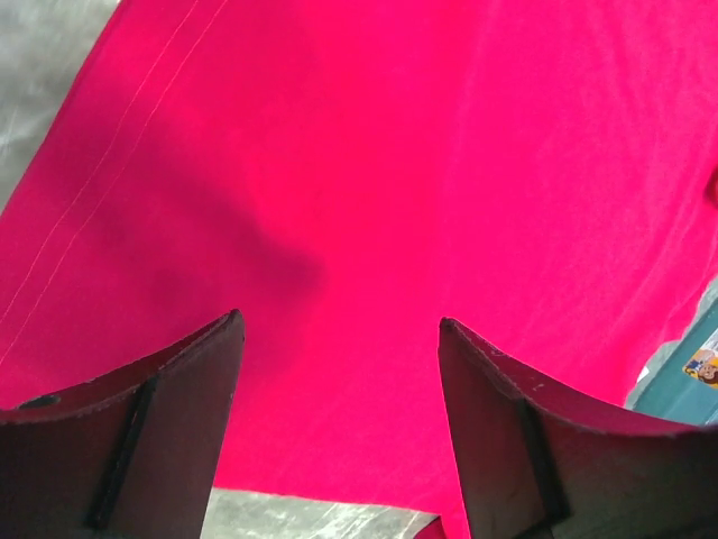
Straight-line range from the fingertips to the red cloth @ 352,173: 3 in.
